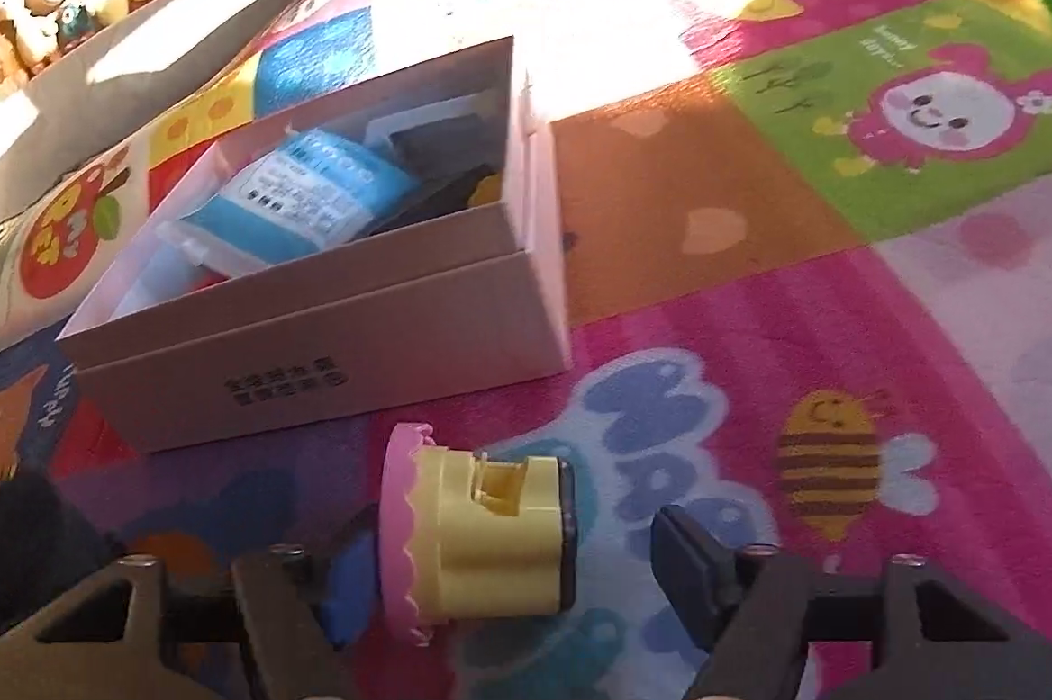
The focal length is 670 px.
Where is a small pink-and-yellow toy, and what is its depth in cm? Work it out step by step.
Position in the image: (475, 536)
Endpoints: (378, 533), (576, 533)
Apparent span = 576 - 378 = 198 px
True span ~ 3.7 cm
Distance from the camera = focal length * true span / apparent span = 670 * 3.7 / 198 = 12.5 cm
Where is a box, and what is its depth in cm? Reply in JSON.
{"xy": [449, 305], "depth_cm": 21.2}
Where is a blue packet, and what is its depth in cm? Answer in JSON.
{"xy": [304, 199], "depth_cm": 28.3}
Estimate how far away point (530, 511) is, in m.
0.12
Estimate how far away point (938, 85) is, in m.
0.28
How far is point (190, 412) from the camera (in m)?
0.25
